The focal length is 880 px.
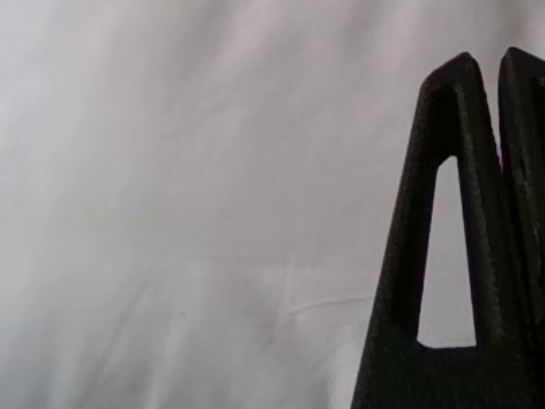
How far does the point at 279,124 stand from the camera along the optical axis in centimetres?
32.7

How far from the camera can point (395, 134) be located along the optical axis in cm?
32.5

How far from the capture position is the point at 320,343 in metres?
0.281

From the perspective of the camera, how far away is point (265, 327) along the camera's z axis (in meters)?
0.286

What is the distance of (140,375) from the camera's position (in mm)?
283

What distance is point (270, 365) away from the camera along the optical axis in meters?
0.280

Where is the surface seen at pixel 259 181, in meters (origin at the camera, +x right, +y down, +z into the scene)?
(-0.004, -0.009, 0.315)

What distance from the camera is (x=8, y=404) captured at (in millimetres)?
287

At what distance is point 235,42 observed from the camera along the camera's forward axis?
349mm

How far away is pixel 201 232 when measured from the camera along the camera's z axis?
0.999ft

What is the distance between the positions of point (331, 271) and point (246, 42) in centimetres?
10.6

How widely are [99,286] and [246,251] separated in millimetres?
48

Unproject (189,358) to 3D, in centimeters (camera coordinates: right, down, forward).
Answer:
(-2.5, 4.7, 28.3)

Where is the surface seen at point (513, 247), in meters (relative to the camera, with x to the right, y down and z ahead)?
(0.026, 0.005, 0.093)
